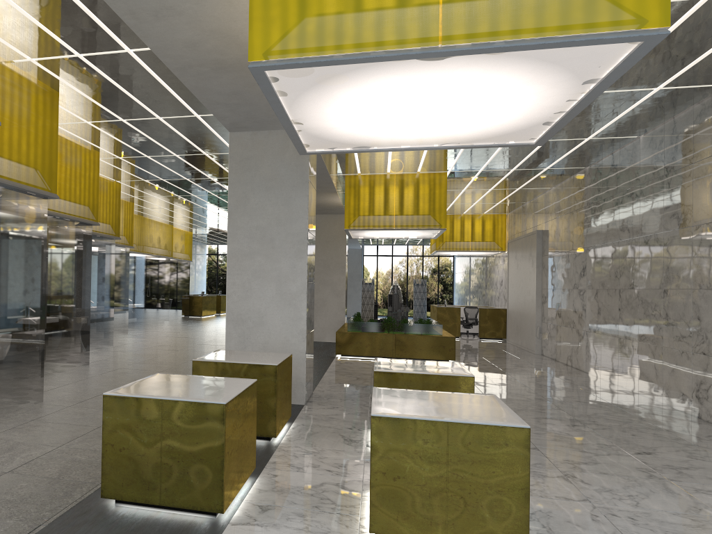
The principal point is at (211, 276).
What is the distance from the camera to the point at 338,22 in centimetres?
484

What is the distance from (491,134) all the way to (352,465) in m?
4.43

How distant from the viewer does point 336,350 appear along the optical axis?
63.5 feet

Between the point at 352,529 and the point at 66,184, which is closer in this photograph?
the point at 352,529

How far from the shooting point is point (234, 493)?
6060 mm

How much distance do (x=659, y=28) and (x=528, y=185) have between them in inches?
700

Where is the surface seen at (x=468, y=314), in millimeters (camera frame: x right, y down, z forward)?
(12840, 1933, 29726)

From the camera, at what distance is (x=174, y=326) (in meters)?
32.1

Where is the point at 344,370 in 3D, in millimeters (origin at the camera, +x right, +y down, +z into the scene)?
(3630, 2603, 16273)

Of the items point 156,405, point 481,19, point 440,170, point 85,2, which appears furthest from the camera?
point 440,170

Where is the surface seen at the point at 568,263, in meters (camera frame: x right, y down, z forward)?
(11.26, -0.41, 18.73)

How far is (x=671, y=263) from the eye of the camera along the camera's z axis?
12124mm

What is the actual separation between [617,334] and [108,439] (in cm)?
1426

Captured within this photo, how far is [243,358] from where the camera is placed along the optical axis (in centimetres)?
913

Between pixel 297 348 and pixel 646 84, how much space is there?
763 centimetres

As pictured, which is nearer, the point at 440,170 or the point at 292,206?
the point at 292,206

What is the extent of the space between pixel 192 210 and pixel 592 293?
17.3 m

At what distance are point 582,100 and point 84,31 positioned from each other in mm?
6389

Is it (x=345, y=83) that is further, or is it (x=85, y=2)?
(x=85, y=2)

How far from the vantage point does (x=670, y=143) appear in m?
12.2

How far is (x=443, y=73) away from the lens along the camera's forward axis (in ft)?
16.9

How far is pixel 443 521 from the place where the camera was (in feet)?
16.7

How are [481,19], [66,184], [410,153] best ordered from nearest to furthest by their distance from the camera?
[481,19] → [66,184] → [410,153]
